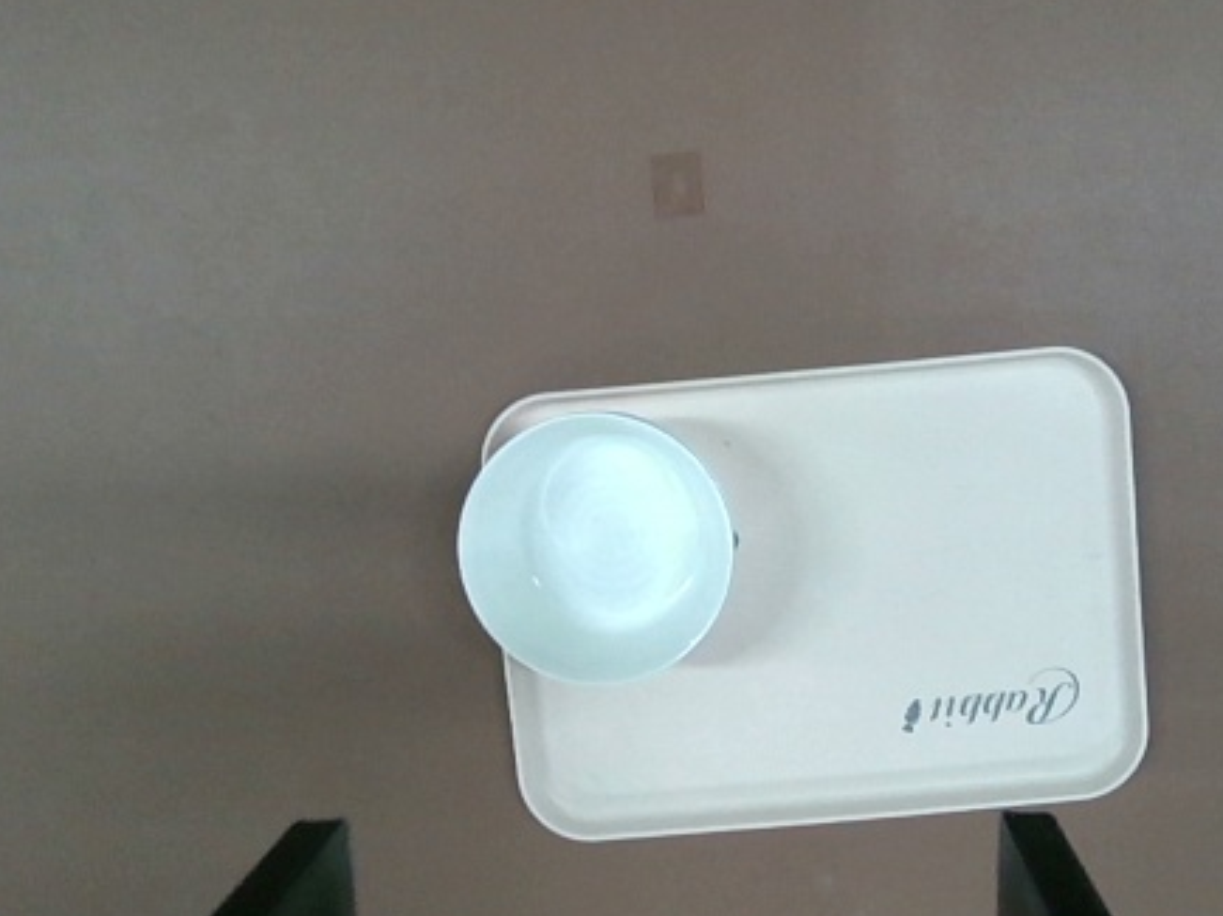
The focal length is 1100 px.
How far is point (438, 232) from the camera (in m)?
0.52
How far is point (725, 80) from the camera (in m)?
0.51
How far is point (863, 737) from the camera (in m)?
0.54
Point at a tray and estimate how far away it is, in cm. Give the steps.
Pixel: (925, 638)
Endpoints: (801, 373), (841, 819)
Span in the image = √((841 - 801)² + (819 - 373)²) = 448 px
Actual span ≈ 22.1 cm
Depth = focal length · actual span / span in the image = 1100 · 22.1 / 448 = 54.3 cm
